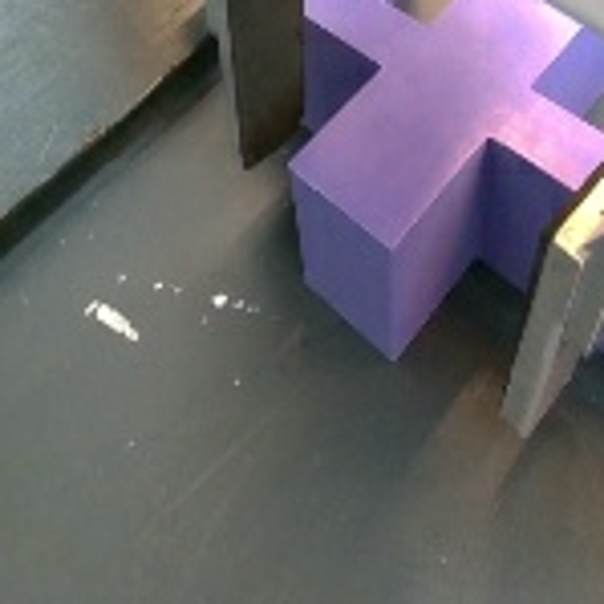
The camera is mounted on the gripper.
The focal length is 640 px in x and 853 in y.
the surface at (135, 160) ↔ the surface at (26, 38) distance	4 cm
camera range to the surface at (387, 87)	15 cm
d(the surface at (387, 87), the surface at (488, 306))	5 cm
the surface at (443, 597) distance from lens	12 cm
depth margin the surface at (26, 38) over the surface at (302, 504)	5 cm
